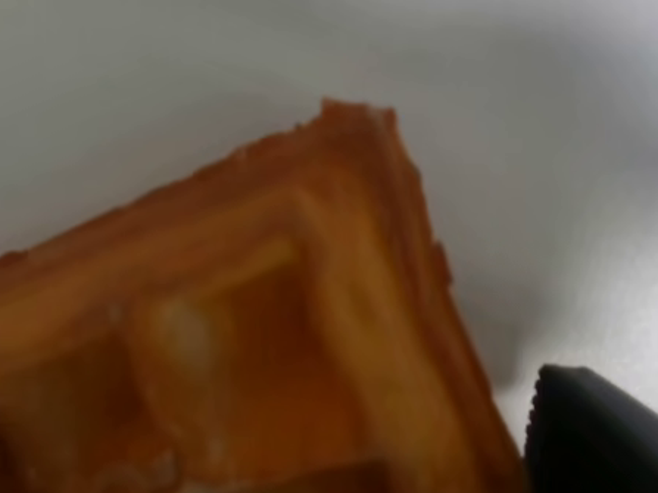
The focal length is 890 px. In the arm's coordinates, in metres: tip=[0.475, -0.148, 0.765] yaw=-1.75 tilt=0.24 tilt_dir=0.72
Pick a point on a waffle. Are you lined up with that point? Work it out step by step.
Waffle: pixel (223, 343)
Going straight down, the gripper lands at: (214, 433)
Gap right in the image: about 0.003 m
Gap up in the image: about 0.019 m
Image right, in the arm's axes = (cos(yaw), sin(yaw)) = (cos(-1.75), sin(-1.75)) = (-0.178, -0.984)
Image up, in the arm's axes = (-sin(yaw), cos(yaw)) = (0.984, -0.178)
Move = gap right * image right + gap up * image up = 0.003 * (-0.178, -0.984) + 0.019 * (0.984, -0.178) = (0.018, -0.006) m
New position = tip + move = (0.475, -0.148) + (0.018, -0.006) = (0.493, -0.154) m
Length of the move = sqrt(0.018^2 + (-0.006)^2) = 0.019 m
Lined up (within 0.02 m)? 0.019 < 0.02, so yes
